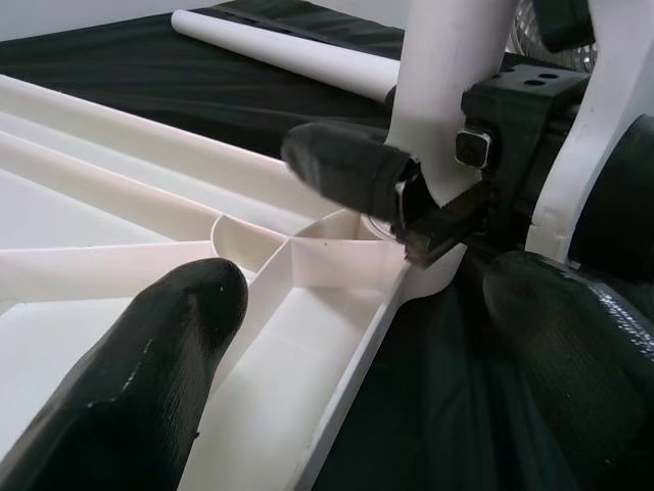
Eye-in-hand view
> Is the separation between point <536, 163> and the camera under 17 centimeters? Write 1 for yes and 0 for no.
1
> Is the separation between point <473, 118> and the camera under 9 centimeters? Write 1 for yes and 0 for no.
0
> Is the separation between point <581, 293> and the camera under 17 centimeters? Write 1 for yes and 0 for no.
1
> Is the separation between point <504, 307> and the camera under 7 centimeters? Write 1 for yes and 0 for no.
0
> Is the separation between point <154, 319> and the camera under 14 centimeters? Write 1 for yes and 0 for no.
1
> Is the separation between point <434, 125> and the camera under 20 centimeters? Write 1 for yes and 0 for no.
1
